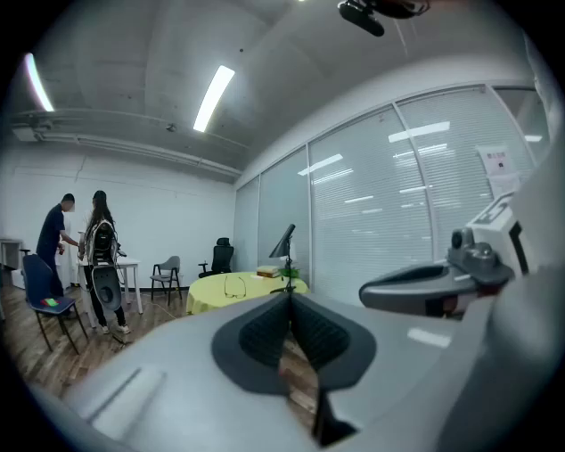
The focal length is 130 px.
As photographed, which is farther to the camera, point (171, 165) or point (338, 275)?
point (171, 165)

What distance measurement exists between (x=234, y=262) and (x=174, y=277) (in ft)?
4.303

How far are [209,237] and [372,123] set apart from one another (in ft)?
11.492

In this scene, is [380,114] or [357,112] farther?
[357,112]

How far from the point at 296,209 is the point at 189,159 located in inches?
96.55

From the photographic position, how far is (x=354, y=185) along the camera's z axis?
45.33 inches

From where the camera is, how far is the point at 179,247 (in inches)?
97.43

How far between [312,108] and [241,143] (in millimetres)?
2130

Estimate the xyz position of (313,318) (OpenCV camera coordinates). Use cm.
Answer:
(2.0, 6.0, 7.5)

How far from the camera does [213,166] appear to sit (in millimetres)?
2645

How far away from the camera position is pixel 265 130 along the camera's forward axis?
8.348 ft

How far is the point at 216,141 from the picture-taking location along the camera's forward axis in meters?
2.508

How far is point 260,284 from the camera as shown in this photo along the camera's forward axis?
1.116 m

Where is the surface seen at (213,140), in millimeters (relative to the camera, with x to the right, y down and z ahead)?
(-1524, -1876, 2466)

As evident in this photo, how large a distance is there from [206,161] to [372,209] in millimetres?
3056

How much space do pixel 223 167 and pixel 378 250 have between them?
10.466 feet

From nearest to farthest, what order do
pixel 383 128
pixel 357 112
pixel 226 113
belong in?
pixel 383 128
pixel 357 112
pixel 226 113

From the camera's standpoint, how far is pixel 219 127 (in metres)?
2.554

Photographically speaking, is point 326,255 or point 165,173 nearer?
point 326,255

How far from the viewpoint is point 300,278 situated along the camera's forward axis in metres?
1.495

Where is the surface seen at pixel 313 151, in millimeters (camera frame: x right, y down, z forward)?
(388, -954, 1547)

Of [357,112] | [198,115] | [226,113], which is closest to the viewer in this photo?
[357,112]

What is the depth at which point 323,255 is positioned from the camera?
134.0cm
